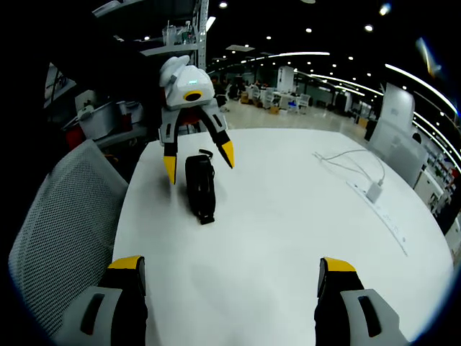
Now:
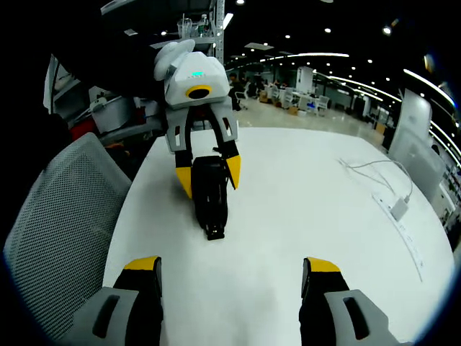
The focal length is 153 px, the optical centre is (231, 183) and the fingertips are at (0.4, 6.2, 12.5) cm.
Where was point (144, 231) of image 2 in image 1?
[143, 227]
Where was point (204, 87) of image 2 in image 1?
[197, 92]
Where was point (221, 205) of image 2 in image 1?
[210, 193]
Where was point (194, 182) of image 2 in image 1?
[189, 175]
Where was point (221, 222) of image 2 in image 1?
[211, 208]
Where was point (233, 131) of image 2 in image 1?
[223, 124]
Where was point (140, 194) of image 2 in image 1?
[137, 193]
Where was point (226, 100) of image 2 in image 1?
[212, 102]
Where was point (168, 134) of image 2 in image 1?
[160, 129]
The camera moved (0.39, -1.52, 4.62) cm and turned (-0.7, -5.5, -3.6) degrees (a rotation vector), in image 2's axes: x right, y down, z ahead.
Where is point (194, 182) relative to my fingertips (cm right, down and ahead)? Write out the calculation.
In image 1: (189, 175)
Lens distortion: too large to triangulate
Depth by eye ≈ 19.2 cm
Right of the camera ≈ -4.8 cm
Down from the camera ≈ -0.2 cm
From the fingertips = (right, down, depth) - fingertips = (-4.8, -0.2, 19.2) - (0.4, 6.2, 12.5) = (-5.2, -6.4, 6.7) cm
Would closing now pinch that exact spot? no
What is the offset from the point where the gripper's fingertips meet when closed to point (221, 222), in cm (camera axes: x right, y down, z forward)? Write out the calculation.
In image 1: (211, 208)
Lens distortion: small
With the camera's turn undone = (211, 208) rotated by (0.7, 5.5, 3.6) degrees = (224, 205)
Shift in y = 205 - 222 = -17 px
Pixels from centre = 205 - 183 = 22 px
Depth = (focal length · move down - pixels from centre · move ahead) / shift = (153 · (-1.52) - 22 · 4.62) / (-17) = (-232.56 - 101.64) / (-17) = -334.2 / (-17) = 19.7 cm
Right of the camera = (x - centre x) · depth / focal length = (221 - 231) · 19.7 / 153 = -1.3 cm
Down from the camera = (y - centre y) · depth / focal length = (222 - 183) · 19.7 / 153 = 5.0 cm
From the fingertips = (right, down, depth) - fingertips = (-1.3, 5.0, 19.7) - (0.4, 6.2, 12.5) = (-1.7, -1.2, 7.2) cm
Would closing now pinch that exact spot? no
